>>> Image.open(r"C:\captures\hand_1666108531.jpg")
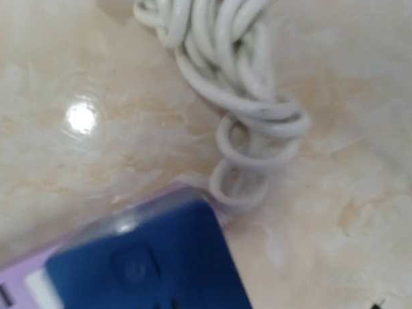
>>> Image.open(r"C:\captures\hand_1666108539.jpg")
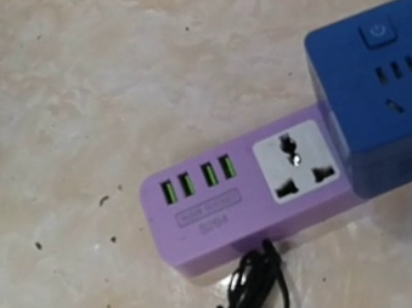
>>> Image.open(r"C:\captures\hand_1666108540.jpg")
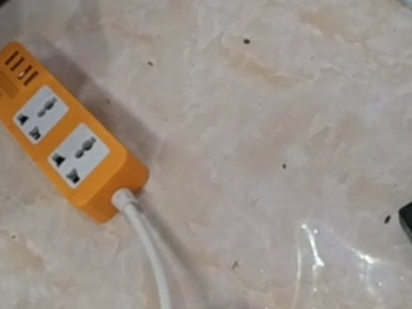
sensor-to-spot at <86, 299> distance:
39.4 cm
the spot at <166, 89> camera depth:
44.3 cm
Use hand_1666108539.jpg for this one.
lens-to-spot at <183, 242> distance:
29.3 cm
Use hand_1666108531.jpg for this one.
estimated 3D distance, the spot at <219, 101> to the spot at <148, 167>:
5.8 cm
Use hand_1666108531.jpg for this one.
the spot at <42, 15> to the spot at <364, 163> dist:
21.7 cm
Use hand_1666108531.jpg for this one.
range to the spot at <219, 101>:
16.2 cm
